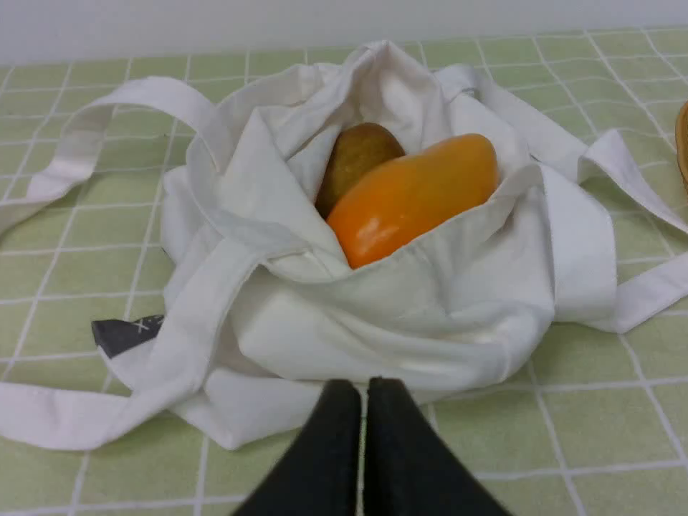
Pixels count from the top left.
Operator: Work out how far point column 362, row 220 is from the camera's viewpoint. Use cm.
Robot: about 27.3 cm
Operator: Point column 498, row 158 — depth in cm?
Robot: about 33.4 cm
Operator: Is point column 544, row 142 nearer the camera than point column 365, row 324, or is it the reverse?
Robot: point column 365, row 324
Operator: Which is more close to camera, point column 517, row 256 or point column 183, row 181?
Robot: point column 517, row 256
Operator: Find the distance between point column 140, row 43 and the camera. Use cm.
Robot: about 53.7 cm
